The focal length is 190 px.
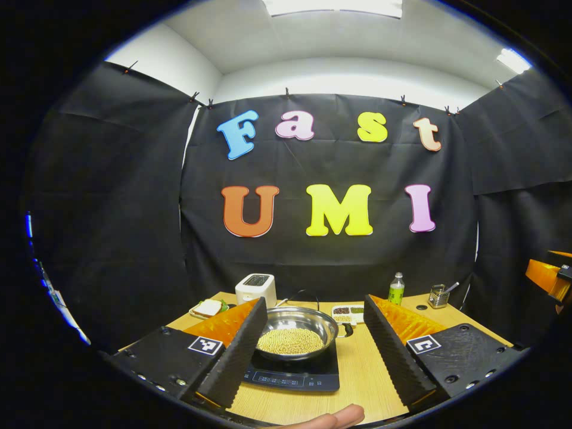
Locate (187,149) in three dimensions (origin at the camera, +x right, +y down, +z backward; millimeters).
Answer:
(-651, -466, -1042)

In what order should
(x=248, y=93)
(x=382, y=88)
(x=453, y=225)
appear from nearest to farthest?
(x=453, y=225)
(x=382, y=88)
(x=248, y=93)

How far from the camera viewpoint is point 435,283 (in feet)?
2.238

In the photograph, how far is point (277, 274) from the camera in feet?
2.964

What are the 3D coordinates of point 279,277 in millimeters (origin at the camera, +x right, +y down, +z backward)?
(-42, 353, -901)

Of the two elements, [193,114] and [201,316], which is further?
[193,114]

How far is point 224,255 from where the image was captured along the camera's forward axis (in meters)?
0.948

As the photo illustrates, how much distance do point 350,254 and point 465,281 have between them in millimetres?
705

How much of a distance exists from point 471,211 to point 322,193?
868 mm

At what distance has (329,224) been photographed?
91.3cm

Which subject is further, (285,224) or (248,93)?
(248,93)

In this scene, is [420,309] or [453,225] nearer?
[420,309]

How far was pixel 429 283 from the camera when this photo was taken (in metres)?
0.694

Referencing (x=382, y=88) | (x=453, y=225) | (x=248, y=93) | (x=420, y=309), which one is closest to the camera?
(x=420, y=309)

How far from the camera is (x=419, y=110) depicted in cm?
81.7

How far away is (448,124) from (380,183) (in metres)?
0.728

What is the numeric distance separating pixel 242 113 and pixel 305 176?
2.148 ft

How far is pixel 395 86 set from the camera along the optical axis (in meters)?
0.917

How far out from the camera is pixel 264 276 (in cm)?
77.9

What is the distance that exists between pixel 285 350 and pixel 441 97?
6.299 feet

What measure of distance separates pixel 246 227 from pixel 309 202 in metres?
0.346

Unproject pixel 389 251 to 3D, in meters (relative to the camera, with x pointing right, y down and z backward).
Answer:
(0.501, 0.209, -0.812)

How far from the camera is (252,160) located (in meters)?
1.002
